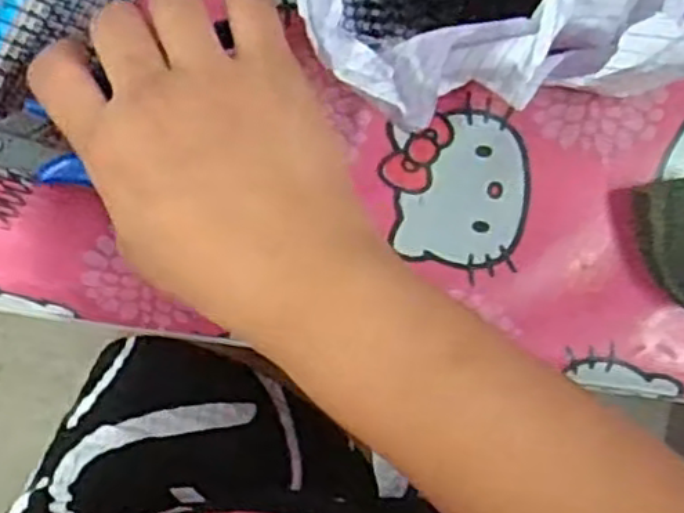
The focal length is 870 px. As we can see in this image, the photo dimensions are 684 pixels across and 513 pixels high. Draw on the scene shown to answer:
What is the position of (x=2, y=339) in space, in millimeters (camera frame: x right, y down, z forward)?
(-455, 113, 1154)

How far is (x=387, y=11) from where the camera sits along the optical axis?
1.468 ft

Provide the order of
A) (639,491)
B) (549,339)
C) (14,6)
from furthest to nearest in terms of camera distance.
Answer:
(549,339) > (14,6) > (639,491)

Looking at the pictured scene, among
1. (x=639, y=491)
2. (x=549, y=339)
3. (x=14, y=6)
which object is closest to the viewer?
(x=639, y=491)

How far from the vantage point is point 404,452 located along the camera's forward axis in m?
0.302

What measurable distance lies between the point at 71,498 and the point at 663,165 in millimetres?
370

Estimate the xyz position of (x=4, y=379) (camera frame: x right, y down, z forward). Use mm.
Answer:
(-453, 167, 1152)

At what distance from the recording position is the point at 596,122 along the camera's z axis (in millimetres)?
456

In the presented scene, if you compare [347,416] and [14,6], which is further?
[14,6]

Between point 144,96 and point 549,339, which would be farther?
point 549,339

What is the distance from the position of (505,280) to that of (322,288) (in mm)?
179

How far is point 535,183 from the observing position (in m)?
0.455

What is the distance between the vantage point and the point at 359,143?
454mm

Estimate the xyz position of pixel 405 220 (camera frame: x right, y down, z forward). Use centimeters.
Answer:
(3.2, -1.7, 45.3)

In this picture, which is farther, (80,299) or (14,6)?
(80,299)

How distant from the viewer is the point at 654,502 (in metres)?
0.282

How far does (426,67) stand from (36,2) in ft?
0.543

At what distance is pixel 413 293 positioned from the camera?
0.968 ft

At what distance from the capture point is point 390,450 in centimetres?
30.3

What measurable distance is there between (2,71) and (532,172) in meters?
0.255

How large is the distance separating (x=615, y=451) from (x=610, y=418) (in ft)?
0.044

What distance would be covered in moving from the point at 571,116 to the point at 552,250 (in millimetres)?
68

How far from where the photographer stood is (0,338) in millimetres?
1151
